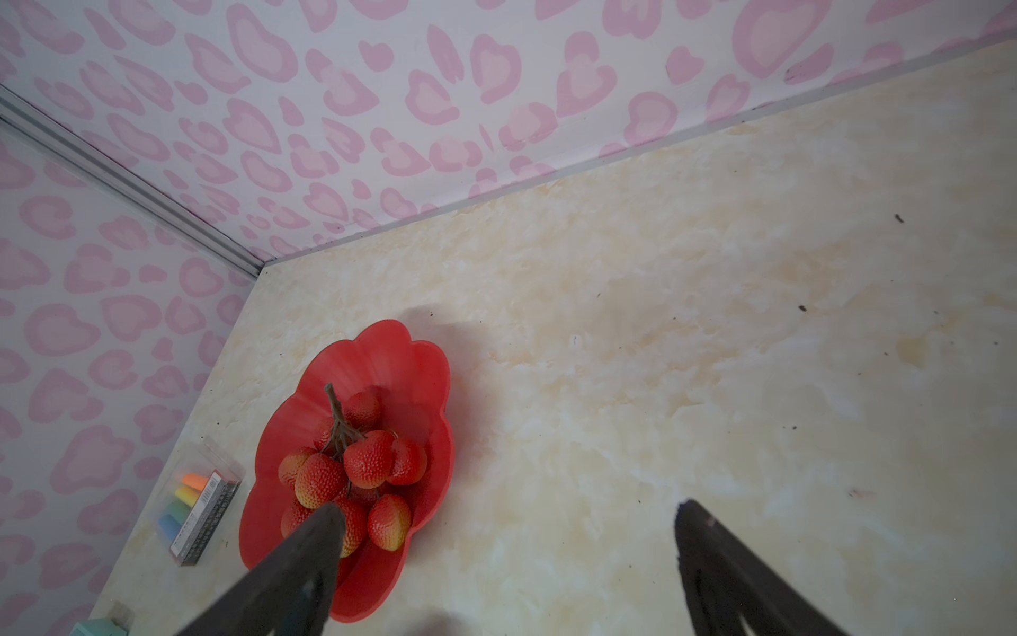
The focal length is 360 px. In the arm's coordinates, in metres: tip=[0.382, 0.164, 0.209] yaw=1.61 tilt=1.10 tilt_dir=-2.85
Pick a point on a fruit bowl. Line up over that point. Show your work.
Fruit bowl: at (390, 363)
Going straight down, the gripper lands at: (632, 547)
Offset right in the image ≈ -0.221 m
Offset up in the image ≈ 0.168 m
Image right, in the arm's axes = (cos(yaw), sin(yaw)) = (cos(1.61), sin(1.61)) = (-0.039, 0.999)
Image up, in the arm's axes = (-sin(yaw), cos(yaw)) = (-0.999, -0.039)
Move = offset right × image right + offset up × image up = -0.221 × (-0.039, 0.999) + 0.168 × (-0.999, -0.039) = (-0.159, -0.227) m
Goal = tip + move = (0.382, 0.164) + (-0.159, -0.227) = (0.223, -0.063) m
Length of the move = √((-0.159)² + (-0.227)²) = 0.277 m
Already lined up (within 0.02 m)? 0.277 ≥ 0.02, so no
